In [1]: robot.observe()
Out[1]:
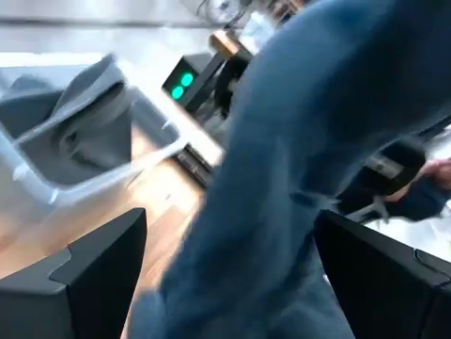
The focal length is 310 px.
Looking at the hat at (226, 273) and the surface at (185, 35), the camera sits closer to the hat at (226, 273).
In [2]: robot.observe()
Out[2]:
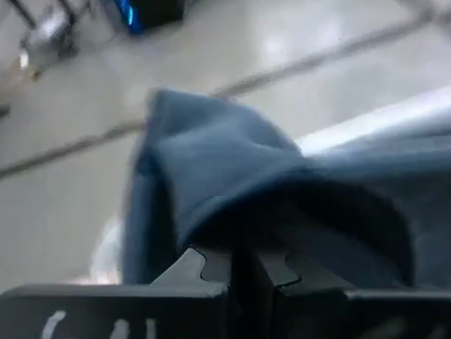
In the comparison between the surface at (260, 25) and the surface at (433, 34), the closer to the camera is the surface at (433, 34).
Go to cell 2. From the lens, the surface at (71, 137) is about 77.8 inches away.
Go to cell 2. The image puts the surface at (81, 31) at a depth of 112.3 inches.
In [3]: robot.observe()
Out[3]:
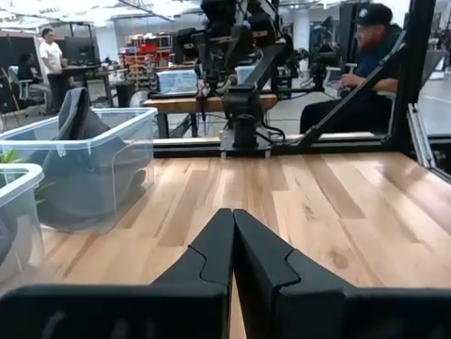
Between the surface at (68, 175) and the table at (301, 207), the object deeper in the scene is the table at (301, 207).
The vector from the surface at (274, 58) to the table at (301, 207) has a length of 18.6 inches.
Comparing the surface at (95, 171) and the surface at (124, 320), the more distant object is the surface at (95, 171).
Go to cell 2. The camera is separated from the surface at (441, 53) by 64.6 inches.
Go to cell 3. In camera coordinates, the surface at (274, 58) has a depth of 32.1 inches.
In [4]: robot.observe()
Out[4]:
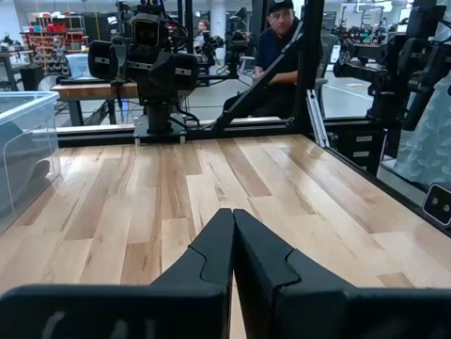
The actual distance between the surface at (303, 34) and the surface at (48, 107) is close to 22.2 inches.
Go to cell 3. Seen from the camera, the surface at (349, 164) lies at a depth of 26.8 inches.
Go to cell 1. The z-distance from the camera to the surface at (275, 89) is 3.2 inches.
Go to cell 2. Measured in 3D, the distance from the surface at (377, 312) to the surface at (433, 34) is 85.9 inches.
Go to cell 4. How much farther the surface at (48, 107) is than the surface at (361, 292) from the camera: 17.9 inches.
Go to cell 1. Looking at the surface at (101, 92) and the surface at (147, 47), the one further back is the surface at (147, 47).
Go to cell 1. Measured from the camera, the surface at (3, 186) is 11.9 inches away.
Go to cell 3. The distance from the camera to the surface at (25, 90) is 179.4 inches.
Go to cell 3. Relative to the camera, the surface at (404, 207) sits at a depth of 19.4 inches.
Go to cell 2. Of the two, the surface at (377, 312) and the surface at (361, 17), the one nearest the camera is the surface at (377, 312).
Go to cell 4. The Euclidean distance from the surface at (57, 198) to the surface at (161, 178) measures 6.9 inches.
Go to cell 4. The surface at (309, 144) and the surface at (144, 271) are 20.5 inches apart.
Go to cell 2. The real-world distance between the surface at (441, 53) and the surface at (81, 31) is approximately 113.5 inches.
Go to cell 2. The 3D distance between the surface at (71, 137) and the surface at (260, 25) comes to 61.1 inches.
